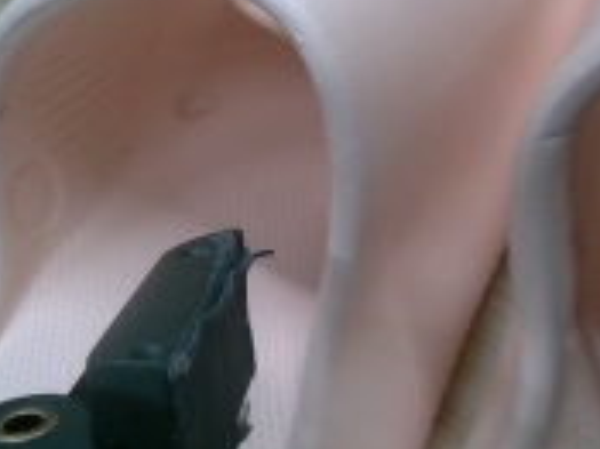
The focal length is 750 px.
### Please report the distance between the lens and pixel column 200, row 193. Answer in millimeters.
About 186 millimeters.

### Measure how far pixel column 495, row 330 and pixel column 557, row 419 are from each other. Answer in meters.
About 0.023 meters.

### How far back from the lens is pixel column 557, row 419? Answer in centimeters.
About 13.1 centimeters.

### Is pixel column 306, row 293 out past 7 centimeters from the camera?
Yes.

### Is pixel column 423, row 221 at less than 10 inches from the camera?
Yes.

